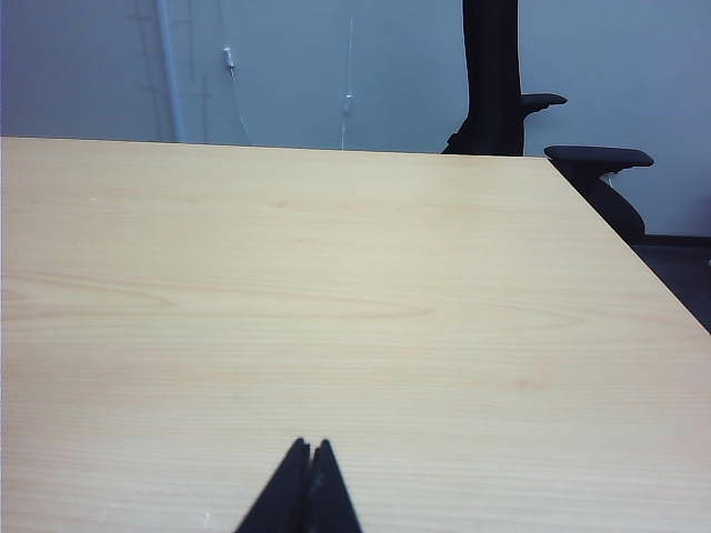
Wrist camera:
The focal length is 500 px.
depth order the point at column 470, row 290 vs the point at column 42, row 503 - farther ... the point at column 470, row 290
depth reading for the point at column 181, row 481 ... 9.9 inches
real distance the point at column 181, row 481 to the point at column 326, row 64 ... 64.6 inches
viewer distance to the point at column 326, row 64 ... 66.8 inches
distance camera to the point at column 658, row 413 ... 11.9 inches
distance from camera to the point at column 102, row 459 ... 10.2 inches
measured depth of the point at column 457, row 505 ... 9.7 inches
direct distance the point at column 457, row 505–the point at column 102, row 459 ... 7.1 inches
